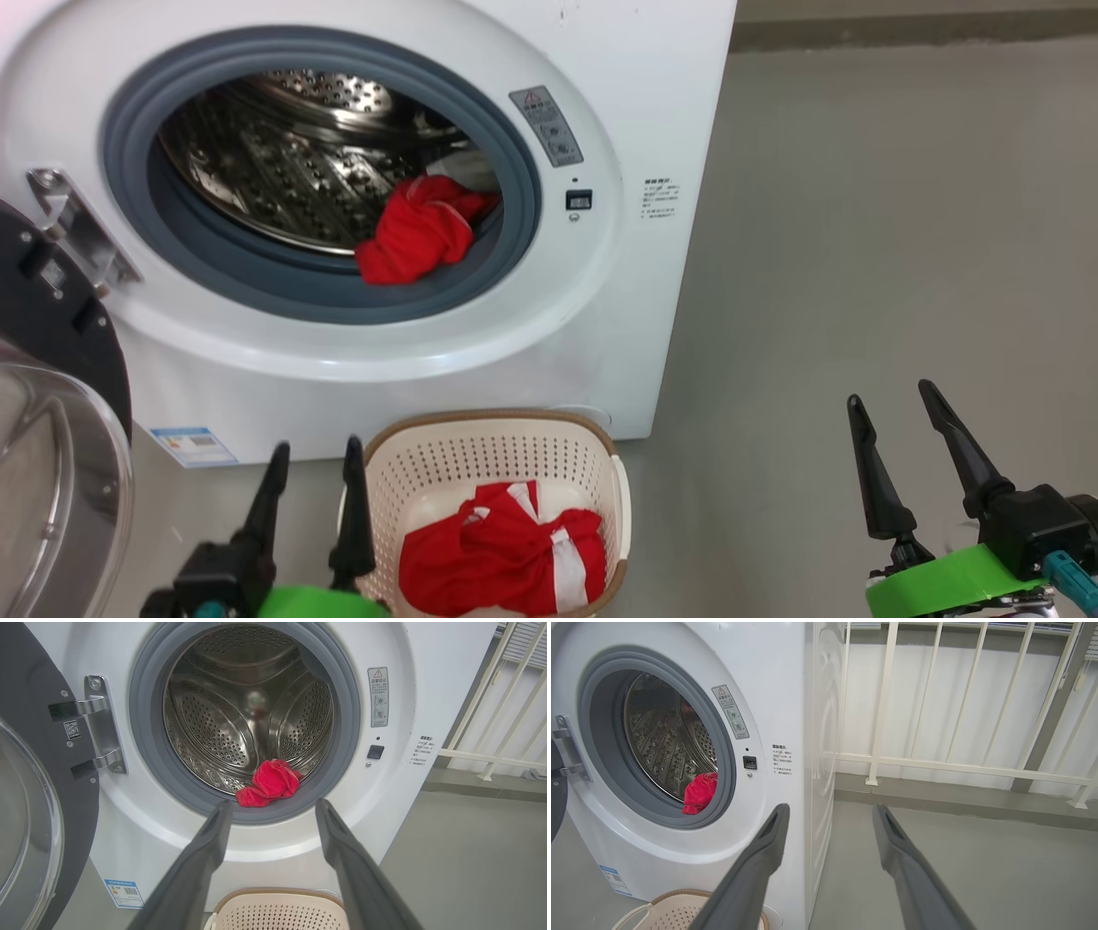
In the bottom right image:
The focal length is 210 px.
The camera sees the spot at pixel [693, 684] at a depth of 319 mm.
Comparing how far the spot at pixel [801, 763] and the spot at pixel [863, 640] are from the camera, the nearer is the spot at pixel [801, 763].
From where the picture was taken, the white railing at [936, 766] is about 1193 mm away.
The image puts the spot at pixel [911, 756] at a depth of 1241 mm.
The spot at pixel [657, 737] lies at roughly 664 mm from the camera.
